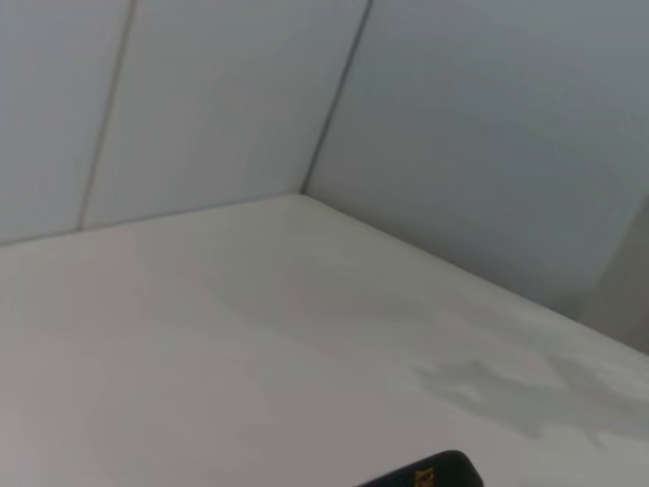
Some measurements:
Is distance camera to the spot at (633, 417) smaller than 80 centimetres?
Yes
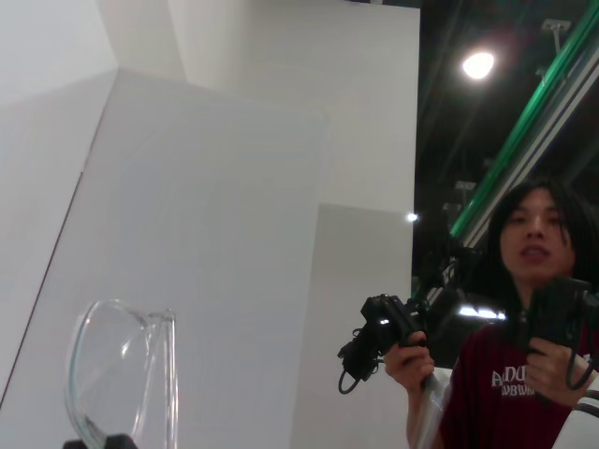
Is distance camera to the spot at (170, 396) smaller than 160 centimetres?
Yes
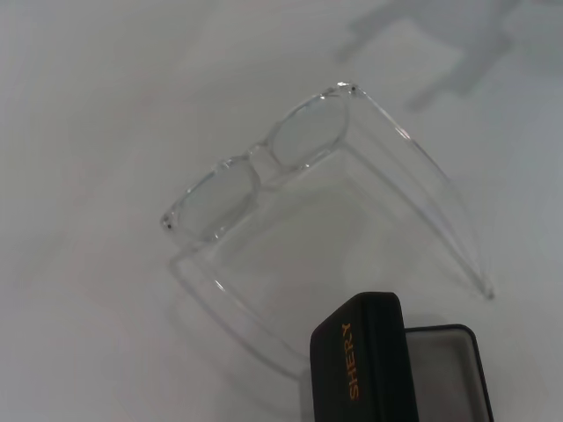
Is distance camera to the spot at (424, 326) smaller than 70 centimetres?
Yes
